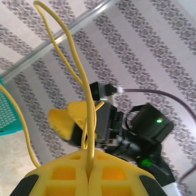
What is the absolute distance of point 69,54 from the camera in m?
0.82

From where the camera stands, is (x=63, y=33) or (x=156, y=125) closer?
(x=156, y=125)

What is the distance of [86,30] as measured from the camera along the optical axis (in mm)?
820

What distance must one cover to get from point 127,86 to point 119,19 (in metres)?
0.34

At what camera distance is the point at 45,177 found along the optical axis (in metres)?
0.06

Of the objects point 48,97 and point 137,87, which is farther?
point 48,97

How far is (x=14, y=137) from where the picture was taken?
0.66 metres

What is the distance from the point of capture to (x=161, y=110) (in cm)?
72.9

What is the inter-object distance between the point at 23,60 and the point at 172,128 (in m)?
0.79

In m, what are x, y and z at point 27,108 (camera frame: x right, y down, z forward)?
(-0.377, 0.058, 0.834)

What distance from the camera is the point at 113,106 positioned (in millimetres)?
264

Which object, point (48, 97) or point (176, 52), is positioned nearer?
point (176, 52)

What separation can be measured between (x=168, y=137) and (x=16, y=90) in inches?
31.25

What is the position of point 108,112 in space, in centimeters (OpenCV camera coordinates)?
(1.5, 2.1, 24.6)

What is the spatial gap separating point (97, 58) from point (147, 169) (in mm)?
595

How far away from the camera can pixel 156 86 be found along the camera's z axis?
742 mm

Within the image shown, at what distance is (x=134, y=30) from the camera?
781 mm
